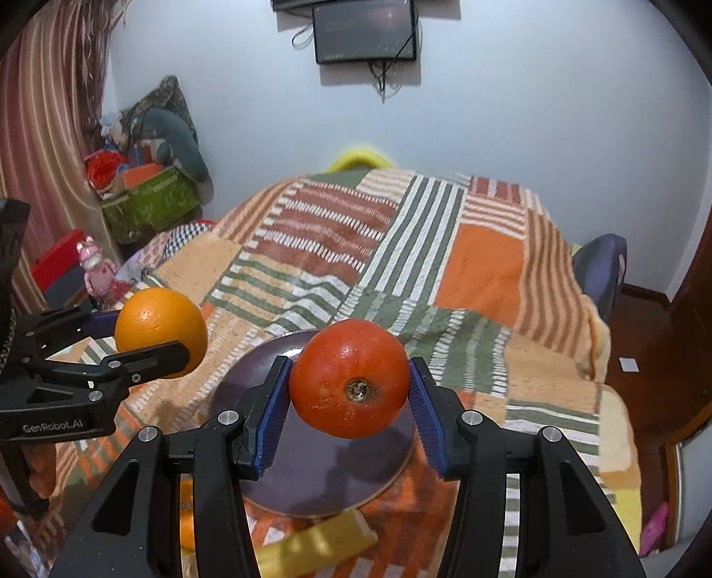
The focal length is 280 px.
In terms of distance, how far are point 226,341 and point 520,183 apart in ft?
4.112

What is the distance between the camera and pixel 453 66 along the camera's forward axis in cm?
78.8

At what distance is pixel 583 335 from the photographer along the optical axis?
0.989 ft

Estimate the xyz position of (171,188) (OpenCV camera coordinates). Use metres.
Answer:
(-0.975, -0.542, 1.190)

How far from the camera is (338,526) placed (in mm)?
137

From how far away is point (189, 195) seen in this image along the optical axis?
133.6 cm

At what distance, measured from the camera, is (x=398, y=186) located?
1.604 feet

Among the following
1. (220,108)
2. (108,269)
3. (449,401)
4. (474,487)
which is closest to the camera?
(474,487)

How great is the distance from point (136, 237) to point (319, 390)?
1569 mm

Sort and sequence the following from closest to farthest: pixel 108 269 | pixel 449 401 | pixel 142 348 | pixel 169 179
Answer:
pixel 449 401 → pixel 142 348 → pixel 108 269 → pixel 169 179

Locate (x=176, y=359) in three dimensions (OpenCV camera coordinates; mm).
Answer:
(-101, 39, 131)

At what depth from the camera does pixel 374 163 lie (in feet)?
3.699

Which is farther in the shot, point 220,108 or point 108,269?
point 220,108

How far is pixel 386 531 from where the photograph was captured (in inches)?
5.86

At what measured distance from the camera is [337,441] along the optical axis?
0.706 ft

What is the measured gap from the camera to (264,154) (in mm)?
1221

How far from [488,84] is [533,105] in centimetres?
20.6

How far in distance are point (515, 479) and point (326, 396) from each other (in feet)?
0.638

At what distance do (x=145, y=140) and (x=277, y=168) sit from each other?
79.4 centimetres

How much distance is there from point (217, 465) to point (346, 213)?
0.423m

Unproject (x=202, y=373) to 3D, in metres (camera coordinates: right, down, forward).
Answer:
(-0.182, 0.100, 0.288)

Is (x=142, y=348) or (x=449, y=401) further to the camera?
(x=142, y=348)
